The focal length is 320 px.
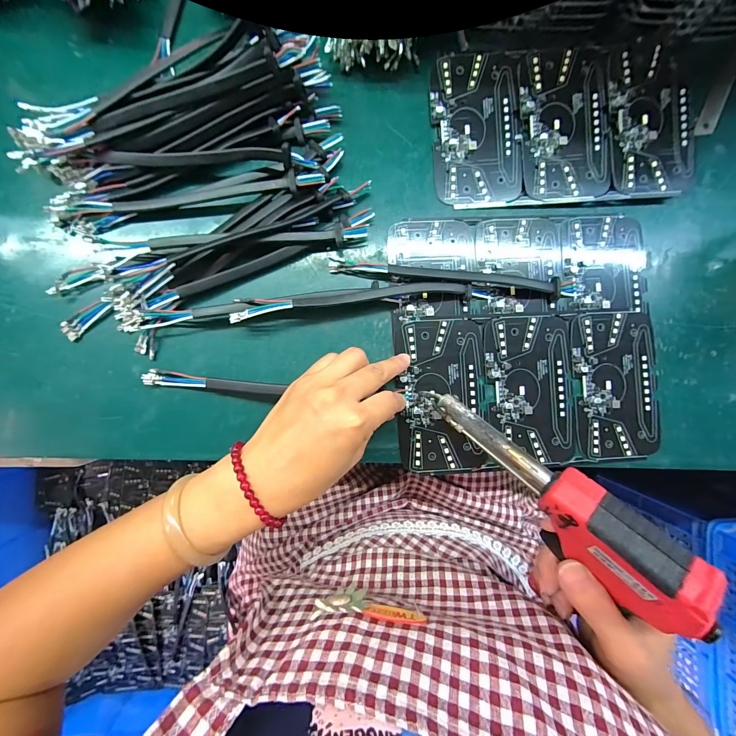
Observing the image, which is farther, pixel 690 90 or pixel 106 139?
pixel 690 90

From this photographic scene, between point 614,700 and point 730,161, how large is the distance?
17.54 inches

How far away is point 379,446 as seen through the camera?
11.00 inches

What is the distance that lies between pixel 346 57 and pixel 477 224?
18.3cm

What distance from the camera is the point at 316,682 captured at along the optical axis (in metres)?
0.168

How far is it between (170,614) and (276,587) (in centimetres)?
69.7

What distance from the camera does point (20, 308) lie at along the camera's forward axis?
0.268 meters

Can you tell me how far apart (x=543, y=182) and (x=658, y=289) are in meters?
0.144

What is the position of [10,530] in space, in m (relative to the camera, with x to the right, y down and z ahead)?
(-0.723, 0.328, 0.657)

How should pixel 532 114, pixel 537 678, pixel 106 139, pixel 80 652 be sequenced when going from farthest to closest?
1. pixel 532 114
2. pixel 106 139
3. pixel 80 652
4. pixel 537 678

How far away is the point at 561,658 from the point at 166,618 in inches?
33.97

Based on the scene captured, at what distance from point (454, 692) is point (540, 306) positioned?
0.915 feet

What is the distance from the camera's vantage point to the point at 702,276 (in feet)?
0.997

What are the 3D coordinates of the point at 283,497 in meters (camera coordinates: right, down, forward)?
(-0.053, 0.081, 0.203)

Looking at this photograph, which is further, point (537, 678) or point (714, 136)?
point (714, 136)

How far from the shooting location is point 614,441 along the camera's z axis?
290 mm

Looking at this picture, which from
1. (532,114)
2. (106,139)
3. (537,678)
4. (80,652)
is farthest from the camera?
(532,114)

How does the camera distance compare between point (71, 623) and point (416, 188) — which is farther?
point (416, 188)

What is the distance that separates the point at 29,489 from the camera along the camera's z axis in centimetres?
69.0

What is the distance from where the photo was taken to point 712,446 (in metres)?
0.297

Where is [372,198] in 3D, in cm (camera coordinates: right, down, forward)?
(0.4, -15.0, 28.9)

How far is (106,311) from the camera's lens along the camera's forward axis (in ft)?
0.877

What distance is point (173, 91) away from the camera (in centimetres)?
25.6
